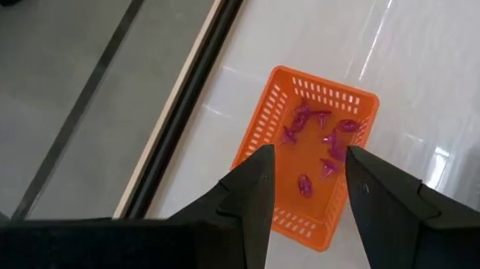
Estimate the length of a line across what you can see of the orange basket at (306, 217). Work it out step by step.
Real size: about 15.2 cm
Opposite edges: (273, 228), (325, 80)
Size in the image = sqrt((325 - 273)^2 + (228 - 80)^2) = 157 px
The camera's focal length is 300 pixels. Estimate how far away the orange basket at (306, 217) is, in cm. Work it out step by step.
Distance from the camera = focal length * real size / size in the image = 300 * 15.2 / 157 = 29.0 cm
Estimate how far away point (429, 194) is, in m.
0.069
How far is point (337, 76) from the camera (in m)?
0.359
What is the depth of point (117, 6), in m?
1.627
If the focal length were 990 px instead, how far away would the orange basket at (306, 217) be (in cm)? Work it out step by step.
Distance from the camera = focal length * real size / size in the image = 990 * 15.2 / 157 = 95.8 cm
